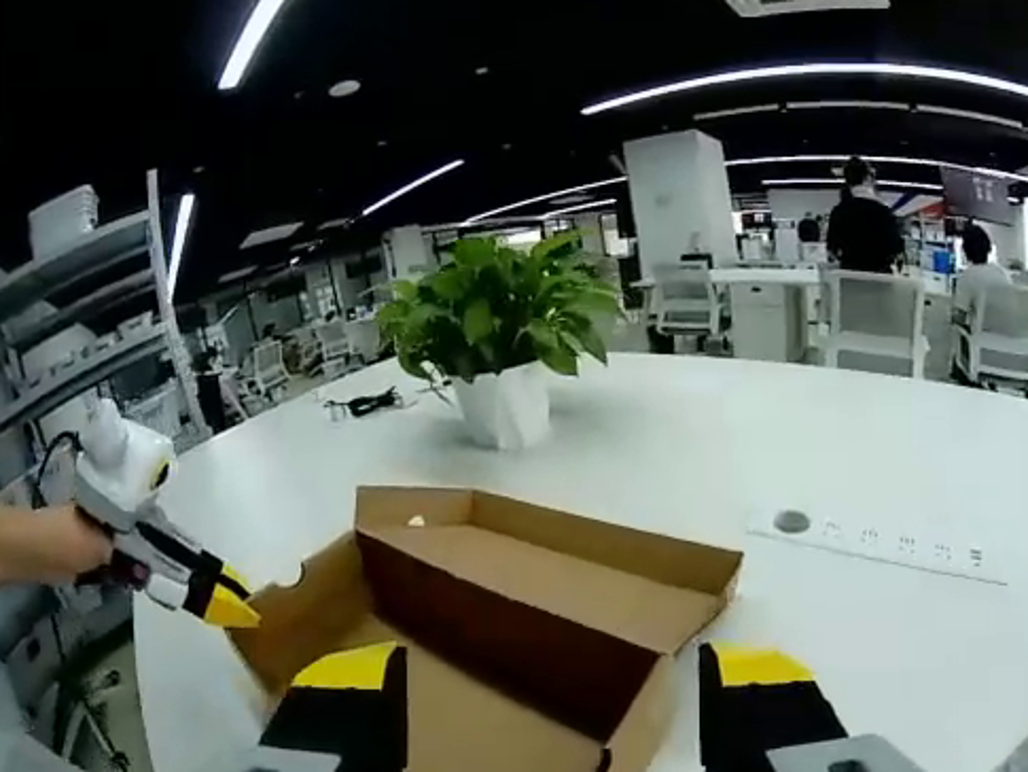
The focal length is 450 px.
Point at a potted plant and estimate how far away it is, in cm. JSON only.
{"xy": [541, 321], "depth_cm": 60.3}
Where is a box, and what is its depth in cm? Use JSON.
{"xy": [541, 620], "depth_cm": 25.2}
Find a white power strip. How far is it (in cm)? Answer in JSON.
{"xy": [857, 539], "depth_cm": 35.6}
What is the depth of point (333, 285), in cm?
556.7
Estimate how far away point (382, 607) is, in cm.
38.1
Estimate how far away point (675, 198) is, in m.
4.63
